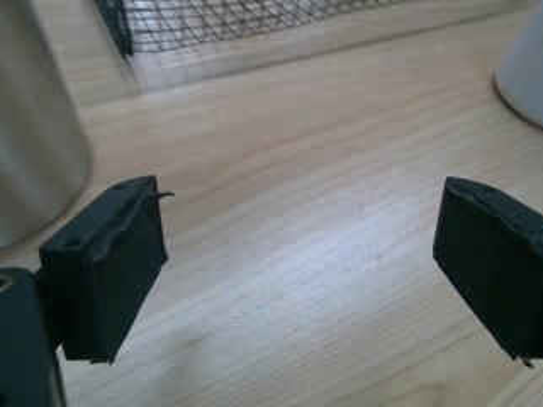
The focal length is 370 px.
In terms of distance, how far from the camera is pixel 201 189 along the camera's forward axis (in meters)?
0.176

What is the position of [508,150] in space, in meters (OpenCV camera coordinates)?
(0.142, -0.032, 0.217)

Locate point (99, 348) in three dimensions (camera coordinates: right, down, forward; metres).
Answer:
(-0.033, 0.028, 0.070)

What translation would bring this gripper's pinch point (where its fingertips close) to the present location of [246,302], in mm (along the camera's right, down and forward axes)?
(-21, 38, 36)

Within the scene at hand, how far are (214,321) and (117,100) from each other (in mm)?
135

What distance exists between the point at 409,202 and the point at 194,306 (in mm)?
116

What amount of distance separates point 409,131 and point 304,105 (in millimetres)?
64

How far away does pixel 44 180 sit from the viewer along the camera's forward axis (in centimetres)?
14.2

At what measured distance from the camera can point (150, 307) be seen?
14.2cm

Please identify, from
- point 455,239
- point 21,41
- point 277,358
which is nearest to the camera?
point 455,239

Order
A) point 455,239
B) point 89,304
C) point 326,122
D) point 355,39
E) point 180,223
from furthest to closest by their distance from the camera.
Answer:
point 355,39, point 326,122, point 180,223, point 455,239, point 89,304

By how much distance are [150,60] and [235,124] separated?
2.92 inches

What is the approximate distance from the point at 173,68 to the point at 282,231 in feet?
0.420

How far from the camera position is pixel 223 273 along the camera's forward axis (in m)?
0.153

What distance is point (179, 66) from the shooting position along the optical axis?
226 mm

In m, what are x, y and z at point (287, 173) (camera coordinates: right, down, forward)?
(0.008, -0.015, 0.188)

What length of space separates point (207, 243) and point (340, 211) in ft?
0.212

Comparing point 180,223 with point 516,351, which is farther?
point 180,223

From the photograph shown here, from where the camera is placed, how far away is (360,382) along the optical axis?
0.135m

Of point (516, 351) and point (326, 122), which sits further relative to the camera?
point (326, 122)

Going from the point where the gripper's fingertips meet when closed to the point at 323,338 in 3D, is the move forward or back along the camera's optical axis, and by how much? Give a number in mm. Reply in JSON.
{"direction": "forward", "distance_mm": 31}

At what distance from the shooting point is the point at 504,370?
0.142 metres

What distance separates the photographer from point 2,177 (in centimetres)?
12.6

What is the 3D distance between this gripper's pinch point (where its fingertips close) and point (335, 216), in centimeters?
6.7

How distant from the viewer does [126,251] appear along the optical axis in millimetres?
80

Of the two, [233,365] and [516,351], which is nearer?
[516,351]

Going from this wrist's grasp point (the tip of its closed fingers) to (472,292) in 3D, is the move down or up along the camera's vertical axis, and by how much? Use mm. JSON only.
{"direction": "down", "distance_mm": 19}
